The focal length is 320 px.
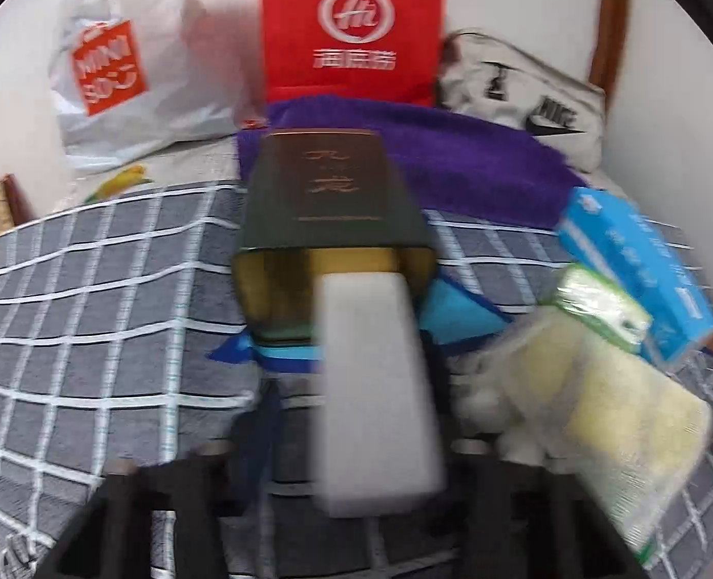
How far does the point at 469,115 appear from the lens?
15.21 inches

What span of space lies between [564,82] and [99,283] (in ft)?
2.150

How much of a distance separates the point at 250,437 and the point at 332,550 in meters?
0.060

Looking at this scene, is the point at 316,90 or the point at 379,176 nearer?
the point at 379,176

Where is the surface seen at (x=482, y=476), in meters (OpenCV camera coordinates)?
(0.034, 0.048, 0.066)

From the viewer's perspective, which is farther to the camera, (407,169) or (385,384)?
(407,169)

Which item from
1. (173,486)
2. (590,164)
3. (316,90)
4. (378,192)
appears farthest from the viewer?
(590,164)

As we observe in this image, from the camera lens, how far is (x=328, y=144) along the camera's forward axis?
0.556 ft

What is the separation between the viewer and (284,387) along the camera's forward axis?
13.7 cm

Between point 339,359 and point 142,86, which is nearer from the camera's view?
point 339,359

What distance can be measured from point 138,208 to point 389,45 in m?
0.342

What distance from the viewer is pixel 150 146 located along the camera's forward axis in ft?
0.904

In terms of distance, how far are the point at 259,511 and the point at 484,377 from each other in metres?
0.103

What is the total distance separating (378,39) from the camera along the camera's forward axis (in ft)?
0.982

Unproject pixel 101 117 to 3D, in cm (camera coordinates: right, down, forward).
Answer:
(-26.8, -19.2, 21.4)

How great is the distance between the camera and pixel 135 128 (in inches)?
9.69

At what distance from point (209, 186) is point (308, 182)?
120mm

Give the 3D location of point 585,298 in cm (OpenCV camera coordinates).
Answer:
(10.9, 0.3, 12.1)

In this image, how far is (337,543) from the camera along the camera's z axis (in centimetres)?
9.0

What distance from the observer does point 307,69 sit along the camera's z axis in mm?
322

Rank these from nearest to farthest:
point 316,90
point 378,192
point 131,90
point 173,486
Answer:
1. point 173,486
2. point 378,192
3. point 131,90
4. point 316,90

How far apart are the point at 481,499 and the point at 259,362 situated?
11.4cm

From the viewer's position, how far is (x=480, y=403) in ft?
0.372
